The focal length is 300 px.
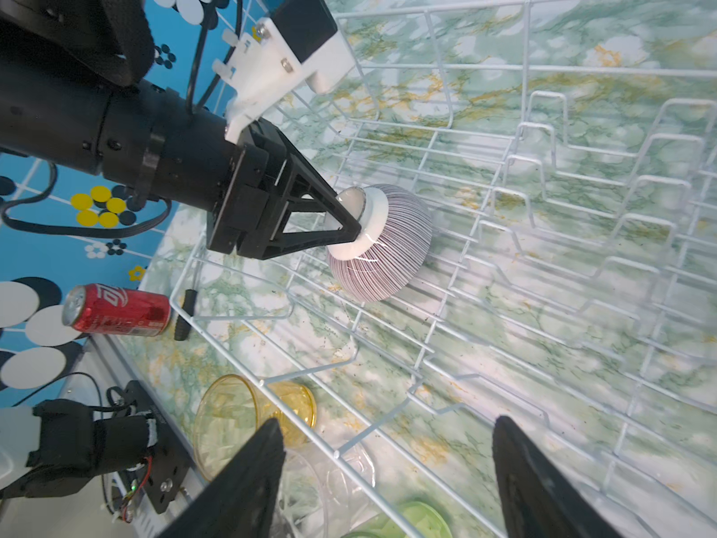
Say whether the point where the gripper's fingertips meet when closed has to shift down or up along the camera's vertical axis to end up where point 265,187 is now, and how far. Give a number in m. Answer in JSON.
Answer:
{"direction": "up", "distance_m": 0.094}

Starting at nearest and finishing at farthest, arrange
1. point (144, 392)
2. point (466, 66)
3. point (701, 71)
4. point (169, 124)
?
point (169, 124) → point (701, 71) → point (466, 66) → point (144, 392)

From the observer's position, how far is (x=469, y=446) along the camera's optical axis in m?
0.253

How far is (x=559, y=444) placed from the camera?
0.221 m

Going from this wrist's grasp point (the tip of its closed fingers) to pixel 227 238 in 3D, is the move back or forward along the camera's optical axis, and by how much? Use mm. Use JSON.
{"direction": "forward", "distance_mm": 91}

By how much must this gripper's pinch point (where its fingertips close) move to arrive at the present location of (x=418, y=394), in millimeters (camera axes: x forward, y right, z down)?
(192, 51, 65)

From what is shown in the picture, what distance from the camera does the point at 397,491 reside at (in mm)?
277

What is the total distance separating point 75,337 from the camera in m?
0.646

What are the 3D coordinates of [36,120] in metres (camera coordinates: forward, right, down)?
(0.152, -0.147, -0.064)

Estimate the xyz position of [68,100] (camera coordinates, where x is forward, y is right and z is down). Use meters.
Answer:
(0.154, -0.135, -0.075)

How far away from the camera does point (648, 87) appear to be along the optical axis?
0.241 meters

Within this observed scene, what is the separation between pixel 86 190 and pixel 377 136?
0.537 m

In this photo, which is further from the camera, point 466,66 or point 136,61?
point 466,66

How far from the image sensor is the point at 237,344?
1.431ft

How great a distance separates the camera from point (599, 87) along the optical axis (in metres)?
0.263

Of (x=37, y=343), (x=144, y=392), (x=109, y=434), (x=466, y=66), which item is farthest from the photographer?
(x=37, y=343)

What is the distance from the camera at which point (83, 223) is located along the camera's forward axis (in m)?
0.590

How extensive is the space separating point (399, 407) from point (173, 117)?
0.262m

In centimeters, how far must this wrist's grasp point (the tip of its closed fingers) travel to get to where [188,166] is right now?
17.1

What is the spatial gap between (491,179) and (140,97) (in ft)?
0.937

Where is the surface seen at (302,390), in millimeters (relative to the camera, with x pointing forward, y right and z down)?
(342, -59, 126)

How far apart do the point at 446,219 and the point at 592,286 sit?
143 millimetres

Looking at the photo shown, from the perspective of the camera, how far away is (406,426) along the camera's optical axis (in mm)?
286

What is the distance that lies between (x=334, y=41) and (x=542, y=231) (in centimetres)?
22.2

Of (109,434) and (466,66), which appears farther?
(109,434)

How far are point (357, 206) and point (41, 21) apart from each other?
0.186 m
